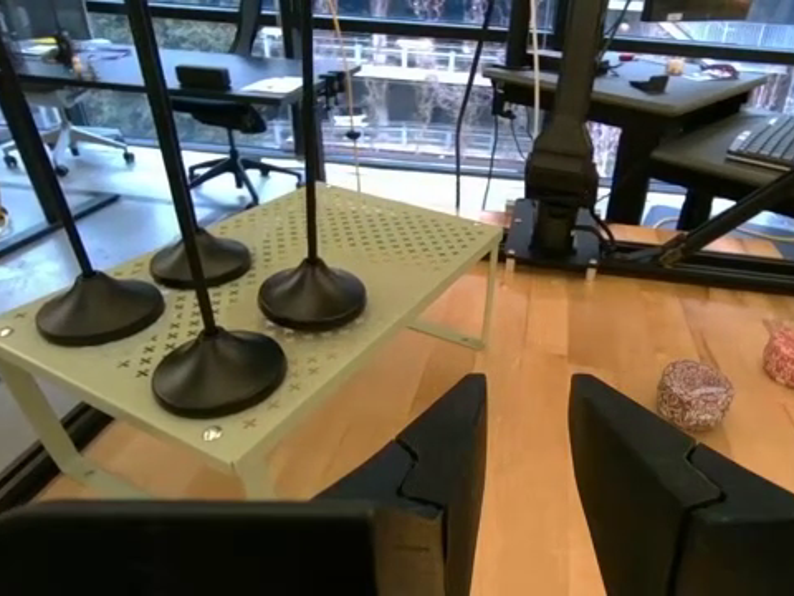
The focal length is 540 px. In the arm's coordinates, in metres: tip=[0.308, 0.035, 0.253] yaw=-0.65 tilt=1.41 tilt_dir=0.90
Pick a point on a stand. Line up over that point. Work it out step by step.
Stand: pixel (224, 371)
Going straight down, the gripper lands: below the picture
Gap right in the picture ≈ -0.136 m
Gap up in the picture ≈ 0.142 m
Picture right, in the arm's axes = (cos(yaw), sin(yaw)) = (cos(-0.65), sin(-0.65)) = (0.796, -0.605)
Picture up, in the arm's axes = (-sin(yaw), cos(yaw)) = (0.605, 0.796)
Move = gap right * picture right + gap up * picture up = -0.136 * (0.796, -0.605) + 0.142 * (0.605, 0.796) = (-0.022, 0.195) m
Goal = tip + move = (0.308, 0.035) + (-0.022, 0.195) = (0.286, 0.230) m
Length of the move = sqrt((-0.022)^2 + 0.195^2) = 0.196 m
Lined up to begin with (within 0.02 m)? 0.196 >= 0.02, so no
